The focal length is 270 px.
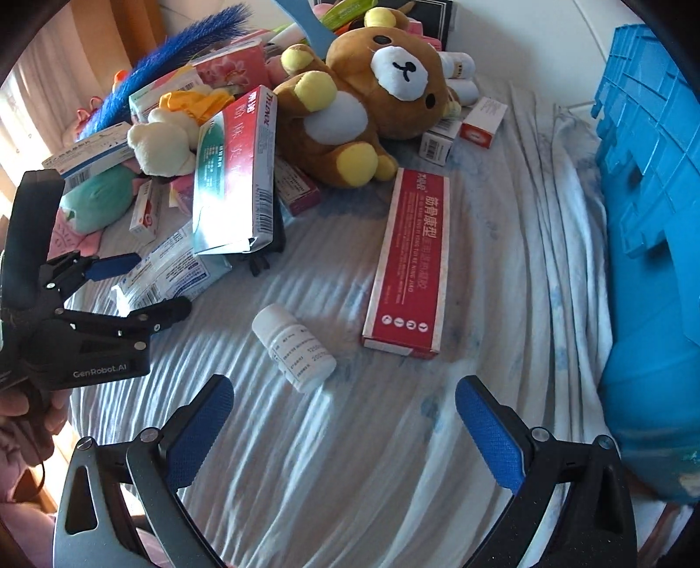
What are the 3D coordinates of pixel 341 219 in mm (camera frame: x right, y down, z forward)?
(-3, -61, 201)

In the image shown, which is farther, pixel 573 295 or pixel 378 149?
pixel 378 149

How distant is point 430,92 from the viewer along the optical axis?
0.16 metres

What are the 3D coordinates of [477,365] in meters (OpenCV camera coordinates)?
(0.081, 0.041, 0.147)

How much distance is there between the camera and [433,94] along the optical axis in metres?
0.16

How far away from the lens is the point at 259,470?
0.13 meters

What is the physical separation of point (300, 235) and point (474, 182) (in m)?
0.17

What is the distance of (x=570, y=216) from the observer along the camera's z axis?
0.590 feet

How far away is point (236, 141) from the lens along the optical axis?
0.13 m

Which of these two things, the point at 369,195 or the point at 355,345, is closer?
the point at 355,345

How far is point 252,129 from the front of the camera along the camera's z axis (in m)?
0.12

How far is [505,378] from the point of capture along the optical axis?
142 millimetres

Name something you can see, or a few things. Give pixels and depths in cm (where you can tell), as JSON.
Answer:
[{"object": "white pill bottle", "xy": [298, 345], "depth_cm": 13.8}, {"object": "blue crate", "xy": [648, 175]}, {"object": "brown bear plush", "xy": [363, 101], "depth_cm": 16.6}, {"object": "long red box", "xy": [411, 258], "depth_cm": 15.9}]

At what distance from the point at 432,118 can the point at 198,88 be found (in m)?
0.20

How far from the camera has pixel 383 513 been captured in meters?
0.12

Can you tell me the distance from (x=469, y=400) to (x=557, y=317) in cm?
11.6

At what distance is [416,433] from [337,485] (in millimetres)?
54

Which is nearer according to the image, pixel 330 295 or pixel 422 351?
pixel 422 351
